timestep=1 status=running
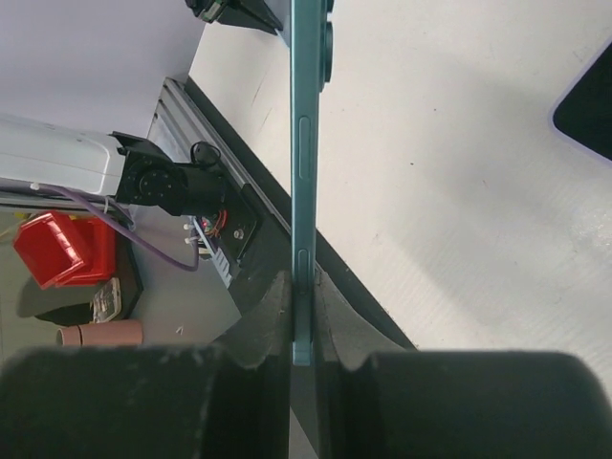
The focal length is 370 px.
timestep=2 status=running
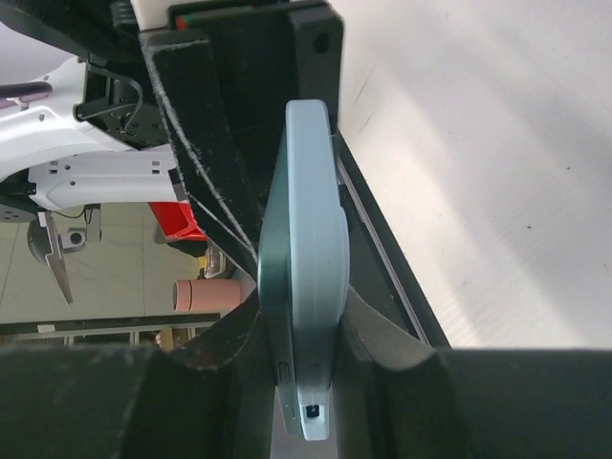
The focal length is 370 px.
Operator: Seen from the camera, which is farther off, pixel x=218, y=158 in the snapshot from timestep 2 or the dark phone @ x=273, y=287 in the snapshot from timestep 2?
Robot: Pixel x=218, y=158 in the snapshot from timestep 2
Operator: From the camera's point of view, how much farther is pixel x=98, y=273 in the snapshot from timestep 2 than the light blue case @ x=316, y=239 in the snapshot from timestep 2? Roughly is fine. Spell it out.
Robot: Two hundred fifty centimetres
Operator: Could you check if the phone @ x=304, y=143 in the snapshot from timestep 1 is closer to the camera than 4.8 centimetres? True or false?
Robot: False
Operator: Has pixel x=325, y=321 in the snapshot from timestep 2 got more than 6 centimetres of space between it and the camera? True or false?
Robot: True
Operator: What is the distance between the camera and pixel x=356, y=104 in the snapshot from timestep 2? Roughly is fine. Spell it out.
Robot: Forty-six centimetres
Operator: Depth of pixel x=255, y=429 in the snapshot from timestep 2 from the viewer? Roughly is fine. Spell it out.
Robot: Nine centimetres
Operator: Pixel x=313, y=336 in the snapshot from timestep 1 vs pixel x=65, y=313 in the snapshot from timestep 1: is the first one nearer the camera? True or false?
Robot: True
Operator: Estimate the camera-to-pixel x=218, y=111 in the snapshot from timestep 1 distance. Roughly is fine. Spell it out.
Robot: Fifty-six centimetres
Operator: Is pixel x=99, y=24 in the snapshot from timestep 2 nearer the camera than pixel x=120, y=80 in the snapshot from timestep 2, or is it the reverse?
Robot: Pixel x=99, y=24 in the snapshot from timestep 2
